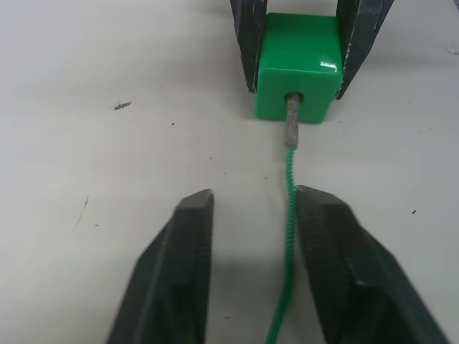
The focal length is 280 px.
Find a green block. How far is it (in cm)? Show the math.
Pixel: (300, 60)
Edge pixels: (259, 65), (342, 71)
Size in the image = sqrt((342 - 259)^2 + (71 - 65)^2) = 83 px
Real size ≈ 2.7 cm
Depth = focal length * real size / size in the image = 280 * 2.7 / 83 = 9.1 cm
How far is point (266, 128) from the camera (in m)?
0.113
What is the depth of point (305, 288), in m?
0.086
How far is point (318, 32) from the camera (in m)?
0.097
